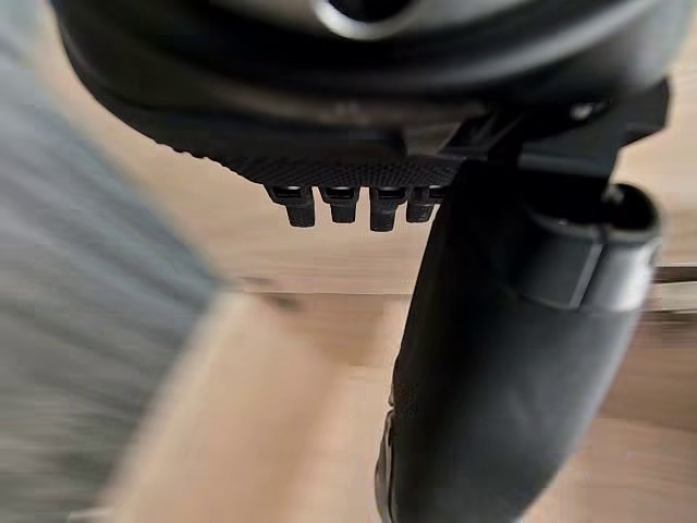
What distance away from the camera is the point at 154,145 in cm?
45.9

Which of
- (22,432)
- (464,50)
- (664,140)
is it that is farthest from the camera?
(22,432)

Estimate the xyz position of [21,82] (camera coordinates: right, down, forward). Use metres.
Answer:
(-0.509, -0.290, 0.468)

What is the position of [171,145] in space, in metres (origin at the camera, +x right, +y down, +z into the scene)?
(-0.035, -0.024, 0.060)

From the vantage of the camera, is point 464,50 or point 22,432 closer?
point 464,50

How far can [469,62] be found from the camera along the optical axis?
0.04 meters

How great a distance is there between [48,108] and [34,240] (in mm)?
205

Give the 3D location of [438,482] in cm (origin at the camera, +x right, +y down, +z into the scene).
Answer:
(1.5, 4.0, 6.4)

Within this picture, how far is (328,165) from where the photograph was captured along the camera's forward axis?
0.224 feet

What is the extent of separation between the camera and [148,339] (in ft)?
1.98

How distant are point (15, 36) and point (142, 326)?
48.0cm

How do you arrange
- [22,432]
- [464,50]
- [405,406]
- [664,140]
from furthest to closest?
[22,432] → [664,140] → [405,406] → [464,50]

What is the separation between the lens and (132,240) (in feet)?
1.93

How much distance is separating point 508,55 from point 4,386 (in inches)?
27.86

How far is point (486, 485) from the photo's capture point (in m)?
0.06

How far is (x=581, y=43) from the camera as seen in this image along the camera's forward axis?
3.8 cm

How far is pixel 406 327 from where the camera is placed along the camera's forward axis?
0.08m

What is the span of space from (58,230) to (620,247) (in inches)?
27.39

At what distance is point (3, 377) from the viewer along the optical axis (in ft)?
1.51

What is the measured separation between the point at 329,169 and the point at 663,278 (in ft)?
0.99

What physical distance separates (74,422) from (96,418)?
0.03 m

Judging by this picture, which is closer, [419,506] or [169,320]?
[419,506]
